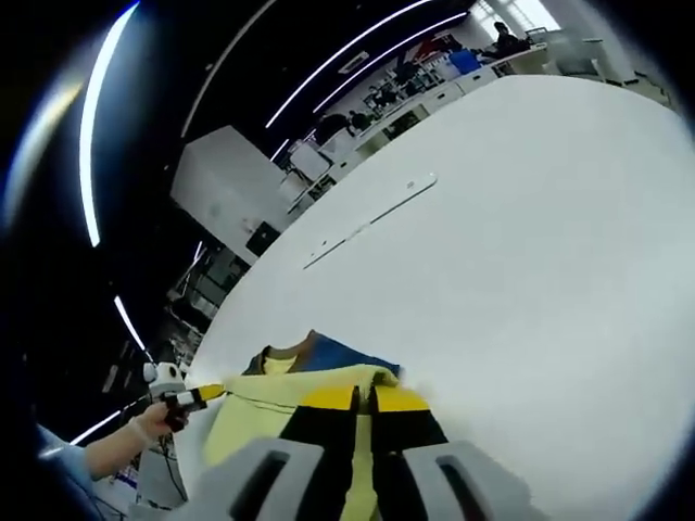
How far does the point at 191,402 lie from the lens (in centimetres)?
26.5

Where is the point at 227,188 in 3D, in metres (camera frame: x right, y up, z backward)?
(-1.529, 1.045, -2.214)

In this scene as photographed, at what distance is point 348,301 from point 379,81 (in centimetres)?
604.1

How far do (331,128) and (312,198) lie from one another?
1.515m

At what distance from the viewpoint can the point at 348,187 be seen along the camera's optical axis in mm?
705

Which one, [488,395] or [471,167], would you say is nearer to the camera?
[488,395]

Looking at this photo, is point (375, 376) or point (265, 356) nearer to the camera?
point (375, 376)

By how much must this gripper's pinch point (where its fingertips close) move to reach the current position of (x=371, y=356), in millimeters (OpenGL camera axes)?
(-1, -5, -41)

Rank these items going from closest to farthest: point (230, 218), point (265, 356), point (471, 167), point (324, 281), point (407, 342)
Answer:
point (407, 342)
point (471, 167)
point (265, 356)
point (324, 281)
point (230, 218)

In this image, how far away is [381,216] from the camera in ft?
1.123

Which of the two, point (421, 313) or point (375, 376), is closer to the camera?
point (375, 376)

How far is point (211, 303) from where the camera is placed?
4843mm

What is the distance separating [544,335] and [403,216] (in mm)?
235

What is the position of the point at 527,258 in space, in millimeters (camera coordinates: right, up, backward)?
(111, 13, -122)

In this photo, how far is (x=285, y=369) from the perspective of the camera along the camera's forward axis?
0.240 metres

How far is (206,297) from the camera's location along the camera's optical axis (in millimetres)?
4754

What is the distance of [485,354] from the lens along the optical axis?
108mm

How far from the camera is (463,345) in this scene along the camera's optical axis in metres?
0.123

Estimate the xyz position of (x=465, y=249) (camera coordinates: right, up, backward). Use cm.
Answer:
(8.7, 2.3, -17.2)

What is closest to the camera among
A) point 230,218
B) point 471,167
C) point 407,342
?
point 407,342

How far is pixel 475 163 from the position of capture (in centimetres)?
24.4

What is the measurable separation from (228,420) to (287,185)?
7.829 feet

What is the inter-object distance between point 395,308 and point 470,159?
236 mm

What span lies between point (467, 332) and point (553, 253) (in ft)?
0.256

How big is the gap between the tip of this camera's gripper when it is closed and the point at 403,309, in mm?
66

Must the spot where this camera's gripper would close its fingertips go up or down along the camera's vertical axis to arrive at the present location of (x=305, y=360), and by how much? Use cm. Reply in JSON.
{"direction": "down", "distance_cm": 2.9}

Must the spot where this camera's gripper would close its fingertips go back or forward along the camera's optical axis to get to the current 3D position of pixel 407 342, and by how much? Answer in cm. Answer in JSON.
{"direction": "forward", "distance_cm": 2.8}
